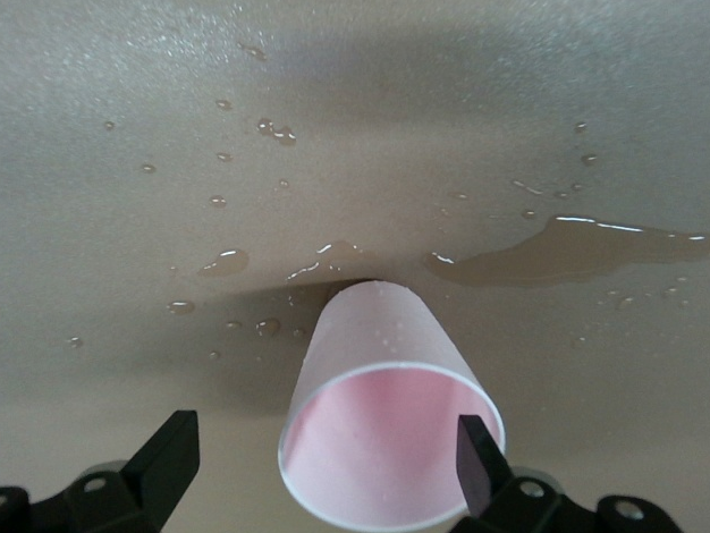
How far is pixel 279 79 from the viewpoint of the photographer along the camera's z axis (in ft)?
0.577

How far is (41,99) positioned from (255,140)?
84 mm

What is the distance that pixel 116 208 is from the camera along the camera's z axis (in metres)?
0.192

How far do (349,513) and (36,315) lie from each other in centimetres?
17.3

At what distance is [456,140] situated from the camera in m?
0.190

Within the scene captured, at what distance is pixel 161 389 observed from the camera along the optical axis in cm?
23.2

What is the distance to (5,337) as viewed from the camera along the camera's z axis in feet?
0.701

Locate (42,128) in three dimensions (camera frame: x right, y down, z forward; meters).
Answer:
(-0.126, -0.056, 0.177)

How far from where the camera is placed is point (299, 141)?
0.186 m

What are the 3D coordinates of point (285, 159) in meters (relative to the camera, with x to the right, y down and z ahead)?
(-0.030, -0.046, 0.189)

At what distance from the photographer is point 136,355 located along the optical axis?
0.223 m

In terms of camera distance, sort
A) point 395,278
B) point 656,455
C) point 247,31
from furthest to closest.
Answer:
point 656,455
point 395,278
point 247,31

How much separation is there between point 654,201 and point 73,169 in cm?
26.2

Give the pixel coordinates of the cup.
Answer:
(381, 370)

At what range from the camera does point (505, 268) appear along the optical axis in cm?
21.6

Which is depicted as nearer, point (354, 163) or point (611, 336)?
point (354, 163)

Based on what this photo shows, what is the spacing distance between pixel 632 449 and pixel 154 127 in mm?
324

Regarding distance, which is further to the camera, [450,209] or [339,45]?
[450,209]
